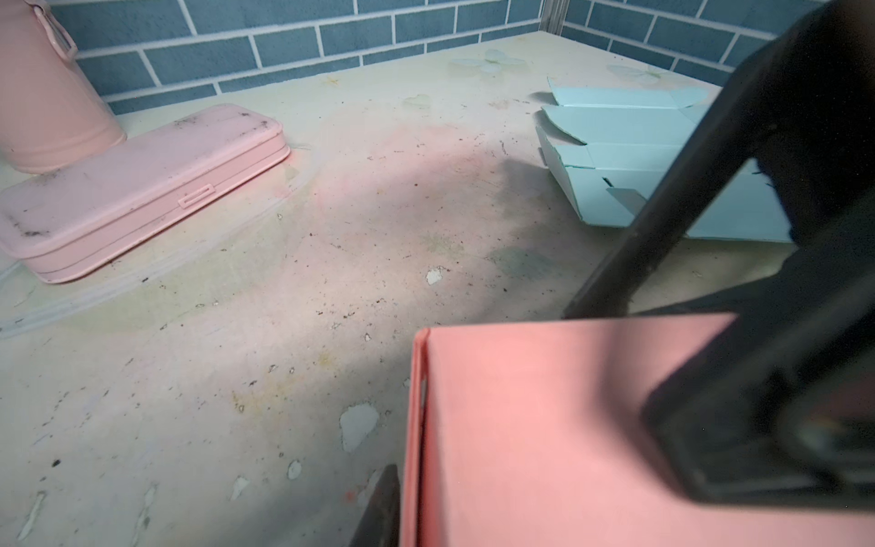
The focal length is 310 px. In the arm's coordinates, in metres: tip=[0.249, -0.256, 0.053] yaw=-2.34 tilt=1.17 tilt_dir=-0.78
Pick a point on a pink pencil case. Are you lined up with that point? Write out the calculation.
Pink pencil case: pixel (83, 211)
Spot straight below the gripper: (419, 506)
Gap right in the image ≈ -0.224 m
Gap up in the image ≈ 0.152 m
Image right, in the arm's axes = (cos(yaw), sin(yaw)) = (cos(-2.34), sin(-2.34)) = (-0.696, -0.718)
Image up, in the arm's axes = (-sin(yaw), cos(yaw)) = (0.718, -0.696)
Move = gap right × image right + gap up × image up = -0.224 × (-0.696, -0.718) + 0.152 × (0.718, -0.696) = (0.265, 0.055) m
Target = tip + move = (0.249, -0.256) + (0.265, 0.055) = (0.514, -0.201) m
Distance to move = √(0.265² + 0.055²) = 0.271 m
Lined up (within 0.02 m)? 0.271 ≥ 0.02, so no
